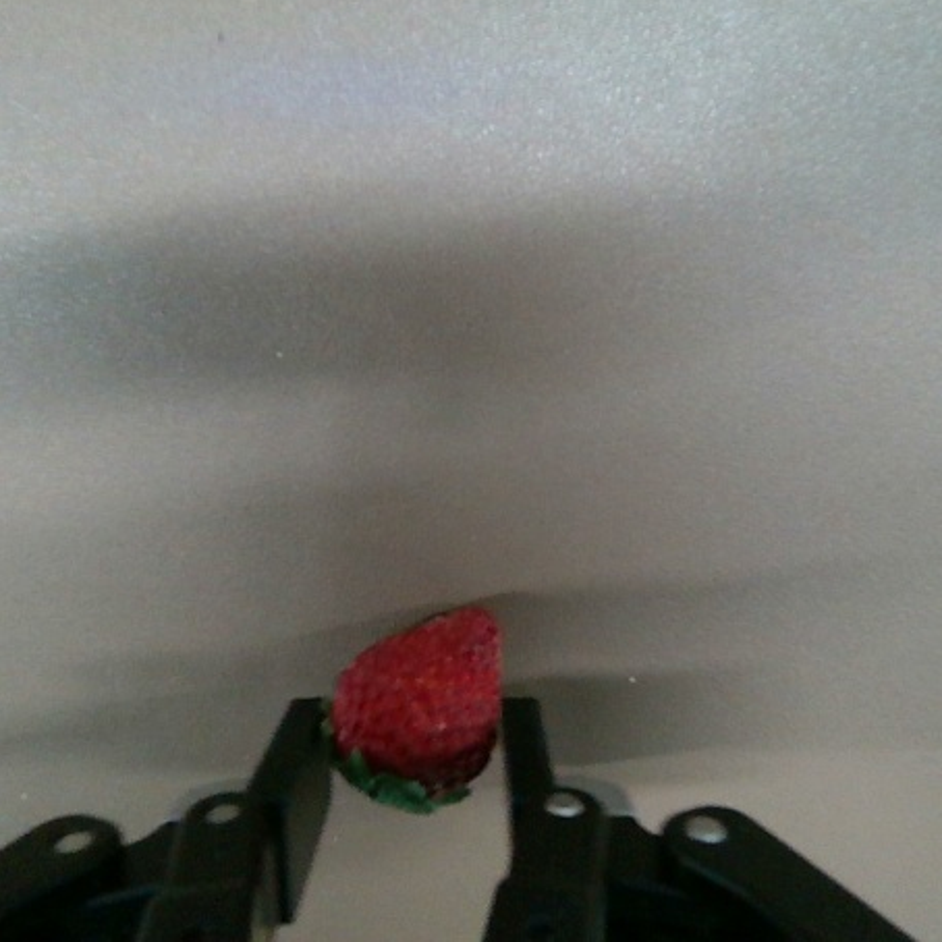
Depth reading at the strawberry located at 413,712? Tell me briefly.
Roughly 13.4 cm from the viewpoint.
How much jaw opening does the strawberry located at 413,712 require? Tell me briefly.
3.0 cm, roughly.
